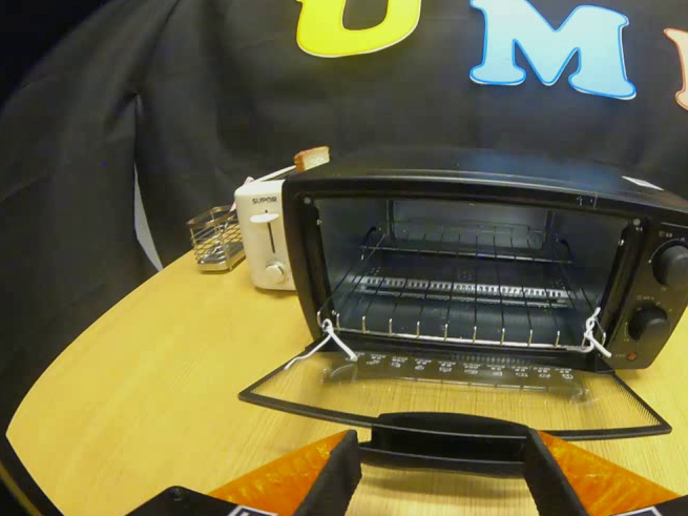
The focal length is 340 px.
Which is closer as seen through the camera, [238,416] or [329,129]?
[238,416]

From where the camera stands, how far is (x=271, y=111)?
738 mm

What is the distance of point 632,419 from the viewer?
6.81 inches

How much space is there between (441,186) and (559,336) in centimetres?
16.9

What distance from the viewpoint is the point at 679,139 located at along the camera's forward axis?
44.6cm

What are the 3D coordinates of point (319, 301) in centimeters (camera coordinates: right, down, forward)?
(-2.2, 4.2, 29.7)

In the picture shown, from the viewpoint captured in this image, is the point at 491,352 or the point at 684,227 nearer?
the point at 684,227

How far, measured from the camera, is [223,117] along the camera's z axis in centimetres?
77.2

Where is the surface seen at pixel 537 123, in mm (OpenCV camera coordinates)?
(361, -335, 577)

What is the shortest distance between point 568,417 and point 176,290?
568mm

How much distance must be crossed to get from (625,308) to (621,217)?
0.091 meters

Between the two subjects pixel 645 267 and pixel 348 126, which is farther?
pixel 348 126

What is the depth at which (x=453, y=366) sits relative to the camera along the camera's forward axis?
260 millimetres

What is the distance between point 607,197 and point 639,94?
0.636 meters

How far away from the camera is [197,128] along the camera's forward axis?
78.3cm

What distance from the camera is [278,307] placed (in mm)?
413

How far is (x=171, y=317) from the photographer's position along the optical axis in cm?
44.7
